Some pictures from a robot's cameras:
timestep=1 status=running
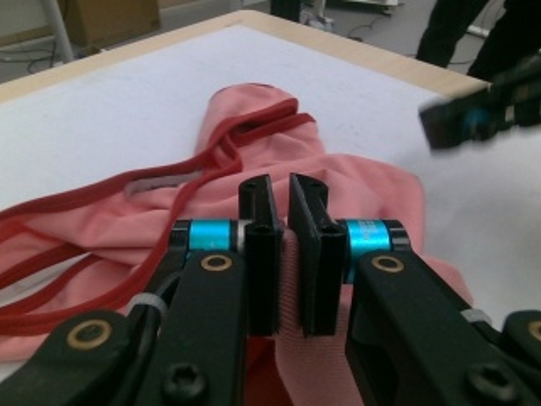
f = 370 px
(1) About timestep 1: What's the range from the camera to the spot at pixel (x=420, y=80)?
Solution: 42.0 cm.
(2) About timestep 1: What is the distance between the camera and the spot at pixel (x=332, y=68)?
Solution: 42.0 cm.
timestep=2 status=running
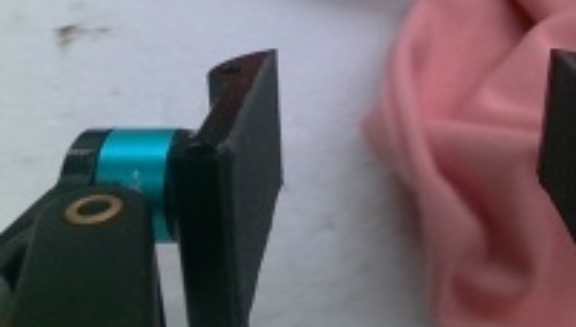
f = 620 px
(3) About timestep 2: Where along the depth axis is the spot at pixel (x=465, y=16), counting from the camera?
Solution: 17.2 cm.
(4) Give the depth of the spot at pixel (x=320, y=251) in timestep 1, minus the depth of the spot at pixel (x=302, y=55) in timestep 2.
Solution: -8.6 cm.
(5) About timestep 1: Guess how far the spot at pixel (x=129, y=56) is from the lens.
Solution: 42.4 cm.
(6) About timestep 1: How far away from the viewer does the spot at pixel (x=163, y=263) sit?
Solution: 8.2 cm.
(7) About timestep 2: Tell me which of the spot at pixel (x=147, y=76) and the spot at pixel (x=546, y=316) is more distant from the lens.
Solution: The spot at pixel (x=147, y=76).
